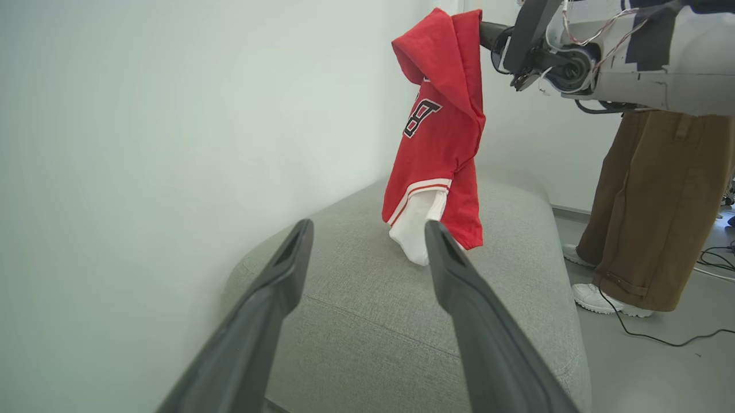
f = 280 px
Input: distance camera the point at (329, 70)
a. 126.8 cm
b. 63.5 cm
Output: b. 63.5 cm
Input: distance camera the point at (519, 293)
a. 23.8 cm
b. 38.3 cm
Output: b. 38.3 cm
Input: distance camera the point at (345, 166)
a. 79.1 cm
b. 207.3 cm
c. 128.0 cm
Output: a. 79.1 cm
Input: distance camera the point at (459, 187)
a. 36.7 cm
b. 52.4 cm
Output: a. 36.7 cm
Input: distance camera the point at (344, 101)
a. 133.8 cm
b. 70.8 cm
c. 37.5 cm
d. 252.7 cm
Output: b. 70.8 cm
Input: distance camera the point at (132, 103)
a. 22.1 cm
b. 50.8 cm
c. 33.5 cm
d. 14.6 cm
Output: c. 33.5 cm
